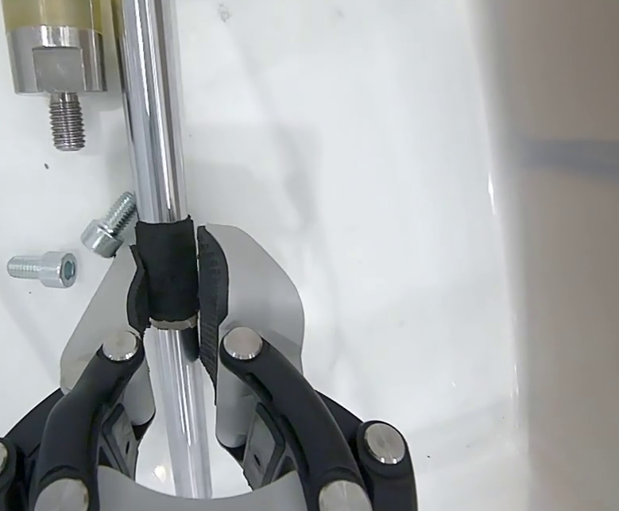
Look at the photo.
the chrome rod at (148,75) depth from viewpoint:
9 cm
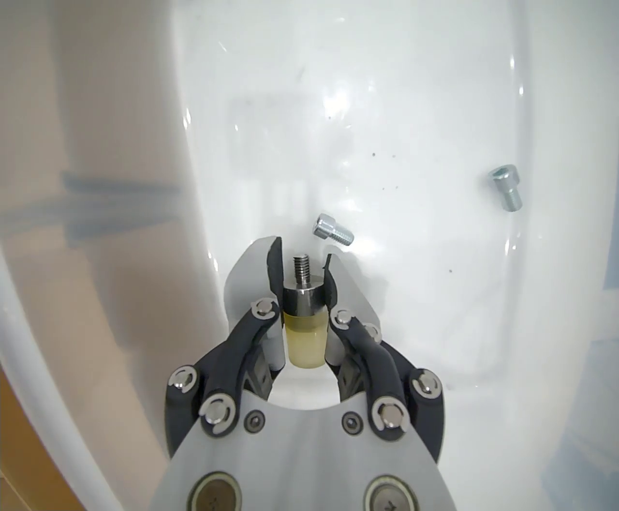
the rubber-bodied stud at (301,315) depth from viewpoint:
12 cm
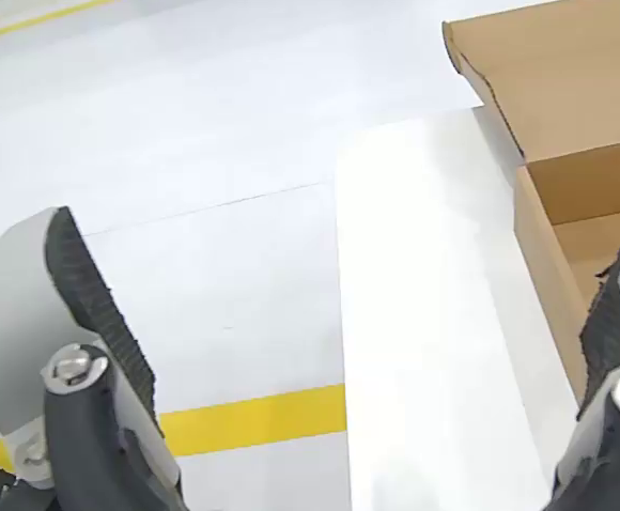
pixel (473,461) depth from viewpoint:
29 cm
